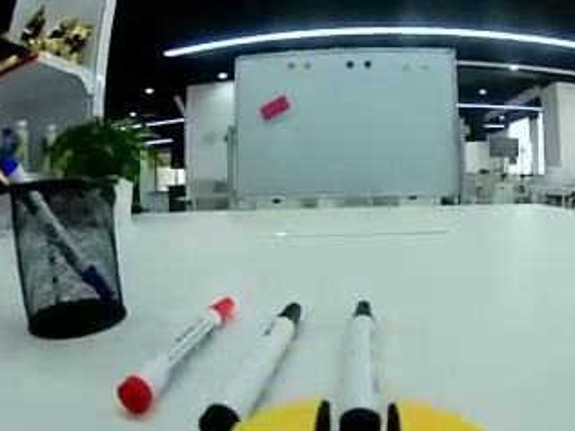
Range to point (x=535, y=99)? 5.19 metres
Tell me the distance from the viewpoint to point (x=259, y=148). 1.52 metres
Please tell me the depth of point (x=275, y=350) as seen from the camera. 0.17 metres
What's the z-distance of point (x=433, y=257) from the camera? 0.40 metres
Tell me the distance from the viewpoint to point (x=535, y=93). 5.14 metres
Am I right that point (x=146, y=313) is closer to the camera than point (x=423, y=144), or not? yes
